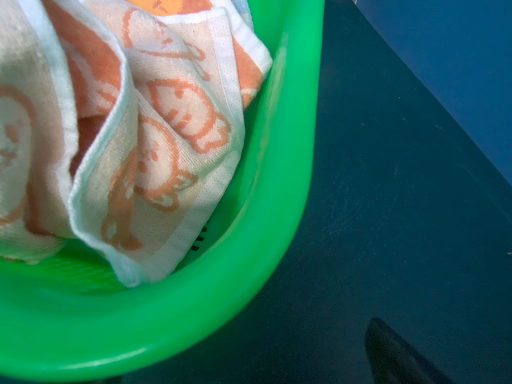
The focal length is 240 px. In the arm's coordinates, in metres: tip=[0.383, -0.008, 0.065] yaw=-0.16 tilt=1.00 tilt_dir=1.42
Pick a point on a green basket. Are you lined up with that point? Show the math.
Green basket: pixel (116, 324)
Where the gripper would land, going straight down: (237, 341)
Offset right in the image ≈ -0.032 m
Offset up in the image ≈ 0.002 m
Image right, in the arm's axes = (cos(yaw), sin(yaw)) = (cos(-0.16), sin(-0.16)) = (0.987, -0.159)
Image up, in the arm's axes = (-sin(yaw), cos(yaw)) = (0.159, 0.987)
Move = offset right × image right + offset up × image up = -0.032 × (0.987, -0.159) + 0.002 × (0.159, 0.987) = (-0.031, 0.007) m
Goal = tip + move = (0.383, -0.008) + (-0.031, 0.007) = (0.352, -0.001) m
Distance to move = √((-0.031)² + 0.007²) = 0.032 m
Lined up (within 0.02 m)? 0.032 ≥ 0.02, so no
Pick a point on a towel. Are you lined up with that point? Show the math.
Towel: pixel (70, 128)
Where the gripper would land, going straight down: (237, 341)
Offset right in the image ≈ -0.066 m
Offset up in the image ≈ 0.067 m
Image right, in the arm's axes = (cos(yaw), sin(yaw)) = (cos(-0.16), sin(-0.16)) = (0.987, -0.159)
Image up, in the arm's axes = (-sin(yaw), cos(yaw)) = (0.159, 0.987)
Move = offset right × image right + offset up × image up = -0.066 × (0.987, -0.159) + 0.067 × (0.159, 0.987) = (-0.054, 0.077) m
Goal = tip + move = (0.383, -0.008) + (-0.054, 0.077) = (0.329, 0.069) m
Distance to move = √((-0.054)² + 0.077²) = 0.094 m
Lined up (within 0.02 m)? 0.094 ≥ 0.02, so no
